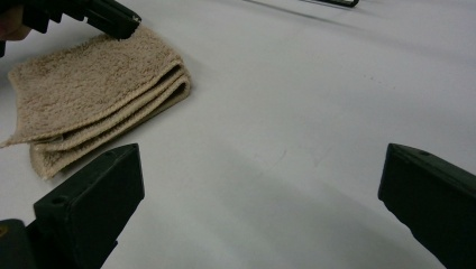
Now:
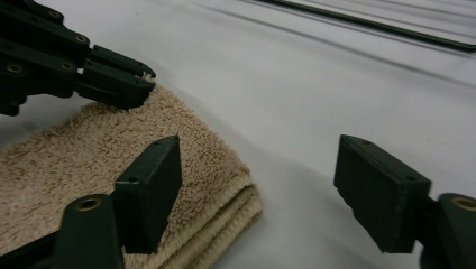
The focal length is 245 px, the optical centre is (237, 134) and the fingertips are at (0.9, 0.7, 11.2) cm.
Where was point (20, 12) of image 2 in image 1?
out of view
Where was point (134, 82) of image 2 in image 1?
[124, 16]
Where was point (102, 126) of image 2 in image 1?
[101, 48]
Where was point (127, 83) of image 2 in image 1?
[119, 18]
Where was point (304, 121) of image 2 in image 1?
[233, 47]
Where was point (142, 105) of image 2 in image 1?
[129, 37]
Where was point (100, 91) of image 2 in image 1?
[101, 17]
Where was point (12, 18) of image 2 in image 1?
out of view
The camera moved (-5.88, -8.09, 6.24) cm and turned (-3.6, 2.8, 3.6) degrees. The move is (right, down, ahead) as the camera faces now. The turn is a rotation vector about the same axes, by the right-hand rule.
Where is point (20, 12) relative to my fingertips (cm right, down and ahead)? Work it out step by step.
Match in image 1: out of view, so can't triangulate
Depth ≈ 12.8 cm
Right of the camera = (x − centre x) × depth / focal length = (20 − 237) × 12.8 / 245 = -11.3 cm
Down from the camera = (y − centre y) × depth / focal length = (12 − 134) × 12.8 / 245 = -6.4 cm
From the fingertips = (right, down, depth) − fingertips = (-11.3, -6.4, 12.8) − (0.9, 0.7, 11.2) = (-12.2, -7.1, 1.6) cm
If I closed now, would that point be between the fingertips? no
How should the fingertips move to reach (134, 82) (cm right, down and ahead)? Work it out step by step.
Match in image 1: (124, 16)
Lens distortion: small
Corrected for the turn = (124, 16) rotated by (3.6, -2.8, -3.6) degrees = (97, 1)
Parallax in y = 1 − 82 = -81 px
Pixels from centre = 1 − 134 = -133 px
Depth = (focal length × move down − pixels from centre × move ahead) / parallax = (245 × (-8.09) − (-133) × 6.24) / (-81) = (-1982.05 − (-829.92)) / (-81) = -1152.13 / (-81) = 14.2 cm
Right of the camera = (x − centre x) × depth / focal length = (134 − 237) × 14.2 / 245 = -6.0 cm
Down from the camera = (y − centre y) × depth / focal length = (82 − 134) × 14.2 / 245 = -3.0 cm
From the fingertips = (right, down, depth) − fingertips = (-6.0, -3.0, 14.2) − (0.9, 0.7, 11.2) = (-6.9, -3.7, 3.0) cm
If I closed now, would that point be between the fingertips? no
